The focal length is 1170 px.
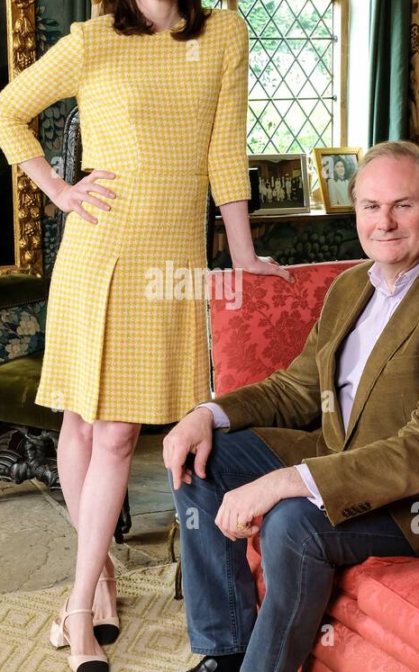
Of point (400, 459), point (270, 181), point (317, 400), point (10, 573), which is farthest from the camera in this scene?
point (270, 181)

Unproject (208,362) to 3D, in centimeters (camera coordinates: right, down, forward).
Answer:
(0, 6, 276)

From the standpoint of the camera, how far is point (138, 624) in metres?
2.92

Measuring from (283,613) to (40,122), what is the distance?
2783 millimetres

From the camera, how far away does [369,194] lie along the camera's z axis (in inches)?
90.5

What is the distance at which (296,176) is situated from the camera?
5075 mm

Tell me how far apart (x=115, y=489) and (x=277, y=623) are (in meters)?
0.62

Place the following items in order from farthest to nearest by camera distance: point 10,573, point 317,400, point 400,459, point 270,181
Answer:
1. point 270,181
2. point 10,573
3. point 317,400
4. point 400,459

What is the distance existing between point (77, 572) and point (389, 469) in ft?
3.00

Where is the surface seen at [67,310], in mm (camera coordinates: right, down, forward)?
(-325, -58, 2656)

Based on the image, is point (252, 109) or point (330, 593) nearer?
point (330, 593)

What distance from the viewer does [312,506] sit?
2.20 meters

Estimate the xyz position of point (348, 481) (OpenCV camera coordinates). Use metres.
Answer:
(0.25, 0.27, 2.14)

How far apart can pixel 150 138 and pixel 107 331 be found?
0.43 metres

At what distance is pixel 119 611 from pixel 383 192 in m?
1.35

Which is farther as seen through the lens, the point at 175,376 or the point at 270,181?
the point at 270,181

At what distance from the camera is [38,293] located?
3.84 metres

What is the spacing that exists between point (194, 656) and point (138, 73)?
1.36 m

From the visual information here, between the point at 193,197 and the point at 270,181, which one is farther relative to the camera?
the point at 270,181

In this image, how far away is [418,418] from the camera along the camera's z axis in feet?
7.08

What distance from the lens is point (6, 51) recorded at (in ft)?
14.4

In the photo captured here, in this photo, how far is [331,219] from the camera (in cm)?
508

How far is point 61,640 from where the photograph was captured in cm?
280
